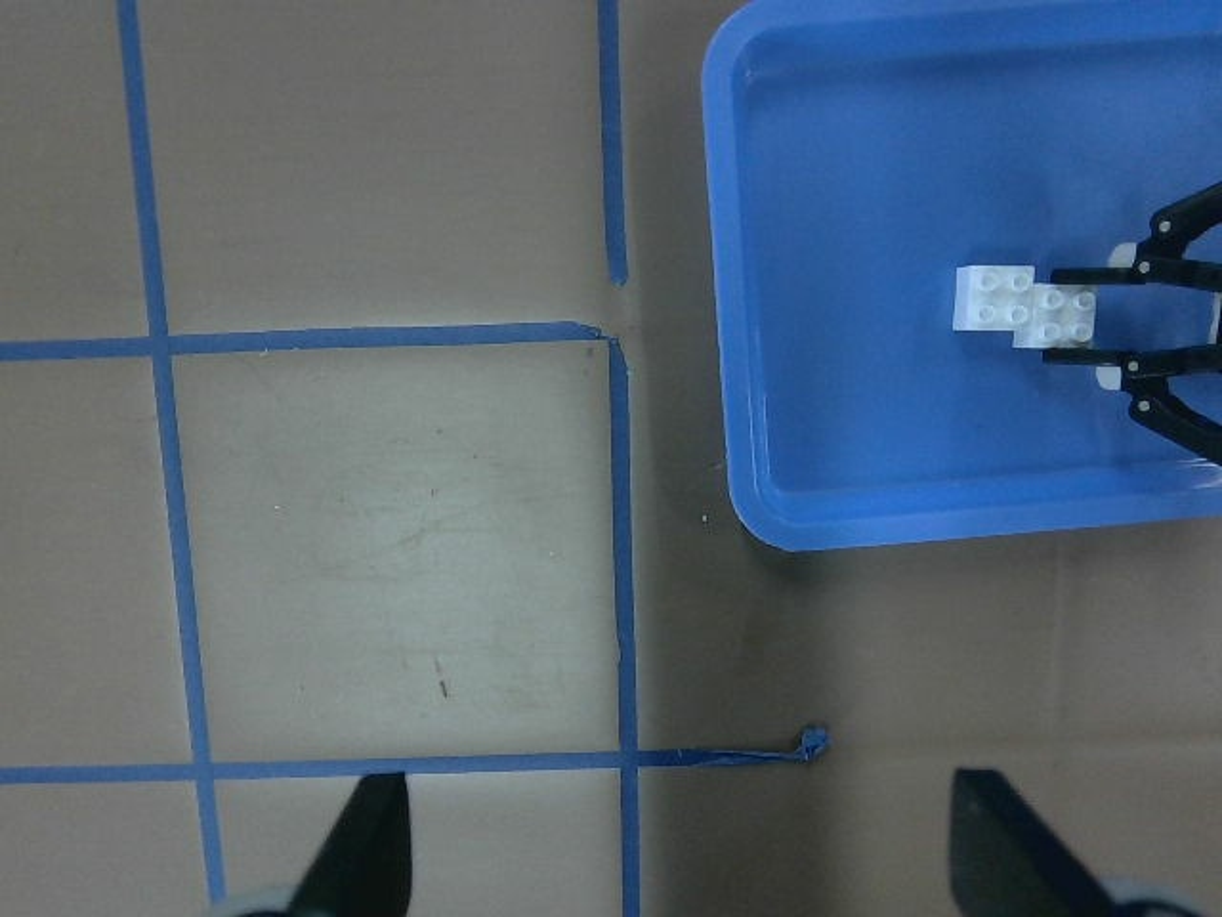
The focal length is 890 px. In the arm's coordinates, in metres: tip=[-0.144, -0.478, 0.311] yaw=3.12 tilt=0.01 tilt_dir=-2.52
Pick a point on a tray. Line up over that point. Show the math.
Tray: at (898, 148)
Where the gripper would land: (638, 505)
Offset right in the picture ≈ 0.136 m
Offset up in the picture ≈ 0.182 m
Picture right, in the arm's axes = (cos(yaw), sin(yaw)) = (cos(3.12), sin(3.12)) = (-1.000, 0.022)
Picture up, in the arm's axes = (-sin(yaw), cos(yaw)) = (-0.022, -1.000)
Move = offset right · picture right + offset up · picture up = 0.136 · (-1.000, 0.022) + 0.182 · (-0.022, -1.000) = (-0.140, -0.179) m
Target = tip + move = (-0.144, -0.478) + (-0.140, -0.179) = (-0.284, -0.657) m
Distance to move = √((-0.140)² + (-0.179)²) = 0.227 m
Already lined up (within 0.02 m)? 0.227 ≥ 0.02, so no
